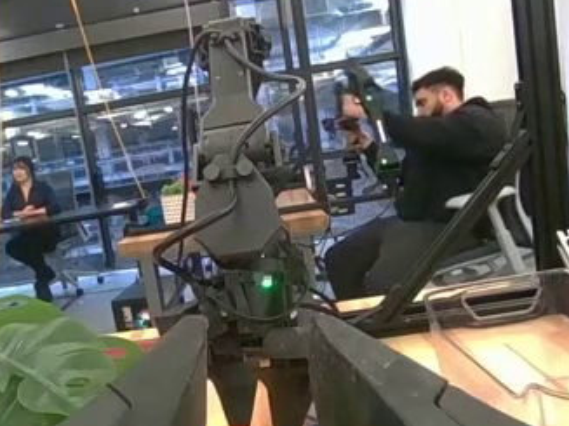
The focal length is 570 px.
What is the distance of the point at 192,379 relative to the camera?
7.6cm

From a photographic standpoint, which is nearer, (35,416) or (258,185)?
(35,416)

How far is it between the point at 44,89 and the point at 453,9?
3.015 meters

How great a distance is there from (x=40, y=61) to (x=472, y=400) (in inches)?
185.28

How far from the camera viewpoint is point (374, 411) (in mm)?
75

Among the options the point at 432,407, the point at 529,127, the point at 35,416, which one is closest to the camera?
the point at 432,407

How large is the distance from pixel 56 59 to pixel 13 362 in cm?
449.9

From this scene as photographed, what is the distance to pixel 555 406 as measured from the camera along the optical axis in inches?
13.95

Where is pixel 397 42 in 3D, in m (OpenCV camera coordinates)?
(0.776, -1.196, 4.163)

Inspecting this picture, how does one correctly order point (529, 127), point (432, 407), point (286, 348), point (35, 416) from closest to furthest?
1. point (432, 407)
2. point (35, 416)
3. point (286, 348)
4. point (529, 127)

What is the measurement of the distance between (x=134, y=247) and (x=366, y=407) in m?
1.988

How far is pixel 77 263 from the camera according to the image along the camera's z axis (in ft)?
13.284

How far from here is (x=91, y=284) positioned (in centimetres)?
401.9

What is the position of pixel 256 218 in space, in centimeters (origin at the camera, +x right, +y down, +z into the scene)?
(-2.1, 0.4, 40.7)

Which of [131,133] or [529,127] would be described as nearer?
[529,127]

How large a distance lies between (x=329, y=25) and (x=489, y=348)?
375.9cm

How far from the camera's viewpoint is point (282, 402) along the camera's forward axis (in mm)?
431

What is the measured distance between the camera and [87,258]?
4050mm

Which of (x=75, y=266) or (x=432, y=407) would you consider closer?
(x=432, y=407)

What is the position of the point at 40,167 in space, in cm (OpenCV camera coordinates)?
(-192.7, -36.1, 427.3)

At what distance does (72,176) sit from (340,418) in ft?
14.878

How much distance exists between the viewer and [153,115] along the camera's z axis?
4.278 meters

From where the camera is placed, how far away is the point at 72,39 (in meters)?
4.195
